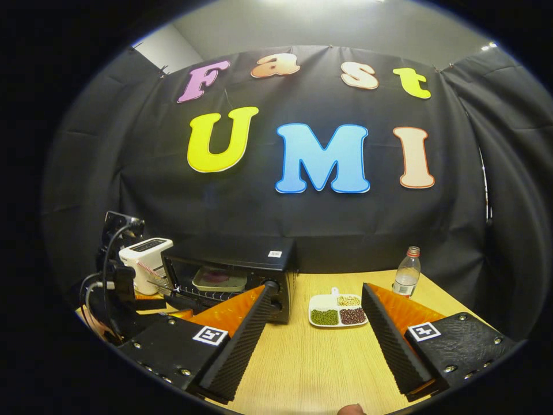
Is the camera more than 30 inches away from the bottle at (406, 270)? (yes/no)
No.
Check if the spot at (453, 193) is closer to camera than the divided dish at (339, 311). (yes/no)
No.
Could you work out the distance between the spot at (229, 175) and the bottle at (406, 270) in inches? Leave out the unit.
26.1
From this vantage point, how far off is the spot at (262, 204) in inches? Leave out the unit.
25.8
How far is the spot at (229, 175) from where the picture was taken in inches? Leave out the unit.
26.6
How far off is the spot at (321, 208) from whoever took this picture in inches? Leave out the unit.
24.2
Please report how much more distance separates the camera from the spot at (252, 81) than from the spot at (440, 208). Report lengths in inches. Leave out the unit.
5.8
